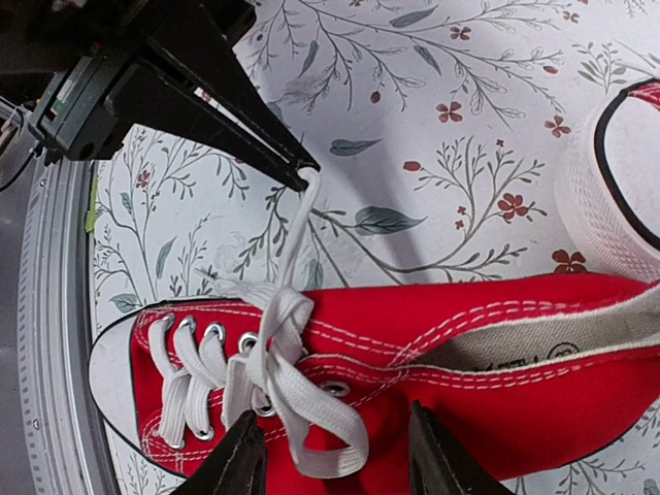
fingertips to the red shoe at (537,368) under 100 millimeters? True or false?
true
